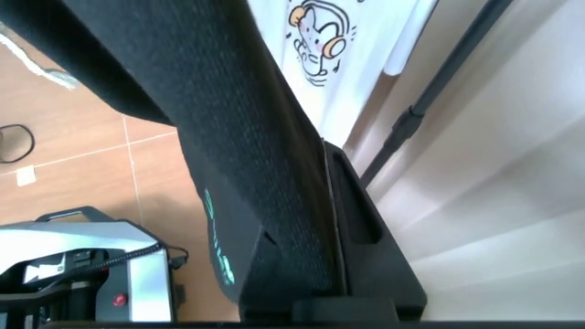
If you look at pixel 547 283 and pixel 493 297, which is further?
pixel 493 297

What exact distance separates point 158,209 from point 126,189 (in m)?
0.153

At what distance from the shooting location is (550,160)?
51.1 cm

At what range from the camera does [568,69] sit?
0.437 meters

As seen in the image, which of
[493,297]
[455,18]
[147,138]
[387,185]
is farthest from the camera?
[147,138]

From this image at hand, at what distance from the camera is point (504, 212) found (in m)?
0.632

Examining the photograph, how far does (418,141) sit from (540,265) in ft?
1.185

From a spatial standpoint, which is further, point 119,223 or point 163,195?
point 163,195

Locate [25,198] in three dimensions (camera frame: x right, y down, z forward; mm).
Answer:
(-957, 123, 1064)

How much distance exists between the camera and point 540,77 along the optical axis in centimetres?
46.6

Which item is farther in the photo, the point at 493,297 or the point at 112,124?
the point at 112,124

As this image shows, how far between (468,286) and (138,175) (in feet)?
3.908

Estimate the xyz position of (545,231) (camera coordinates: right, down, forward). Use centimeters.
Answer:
(49.5, 12.8, 55.7)

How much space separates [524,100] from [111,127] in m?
1.377

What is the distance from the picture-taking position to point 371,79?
0.760m

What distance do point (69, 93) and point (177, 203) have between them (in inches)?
28.61

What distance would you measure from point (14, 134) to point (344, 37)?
1346mm

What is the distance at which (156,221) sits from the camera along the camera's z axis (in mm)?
1087

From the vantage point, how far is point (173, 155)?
1.218m

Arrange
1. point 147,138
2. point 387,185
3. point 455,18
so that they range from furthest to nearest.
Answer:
point 147,138 > point 387,185 > point 455,18

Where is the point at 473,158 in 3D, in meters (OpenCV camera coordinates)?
(0.425, -0.015, 0.668)

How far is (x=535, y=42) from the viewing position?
0.440 metres

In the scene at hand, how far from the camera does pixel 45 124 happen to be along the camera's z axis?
1213 mm
